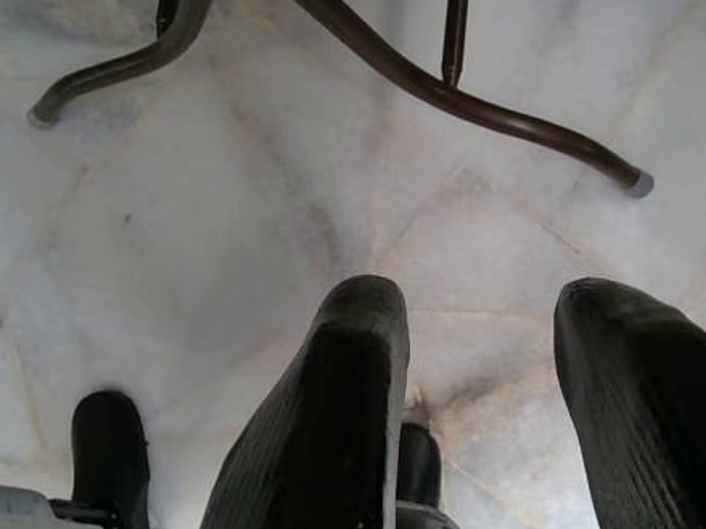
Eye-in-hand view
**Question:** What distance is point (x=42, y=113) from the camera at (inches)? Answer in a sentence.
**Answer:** Judging by eye, point (x=42, y=113) is 27.5 inches from the camera.

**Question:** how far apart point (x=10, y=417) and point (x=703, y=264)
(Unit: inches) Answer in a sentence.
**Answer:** The segment joining point (x=10, y=417) and point (x=703, y=264) has a length of 28.2 inches.

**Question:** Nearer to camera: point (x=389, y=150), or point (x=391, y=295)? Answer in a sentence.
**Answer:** When point (x=389, y=150) and point (x=391, y=295) are compared by distance to the camera, the closer is point (x=391, y=295).

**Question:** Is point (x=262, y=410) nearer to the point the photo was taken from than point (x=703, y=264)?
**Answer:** Yes.

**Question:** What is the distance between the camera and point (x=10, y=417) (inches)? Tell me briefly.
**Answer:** The camera sees point (x=10, y=417) at a depth of 26.5 inches.

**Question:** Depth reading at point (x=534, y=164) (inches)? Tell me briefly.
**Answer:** Point (x=534, y=164) is at a depth of 25.6 inches.

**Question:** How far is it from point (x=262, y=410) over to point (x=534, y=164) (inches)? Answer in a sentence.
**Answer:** The vector from point (x=262, y=410) to point (x=534, y=164) has a length of 24.5 inches.

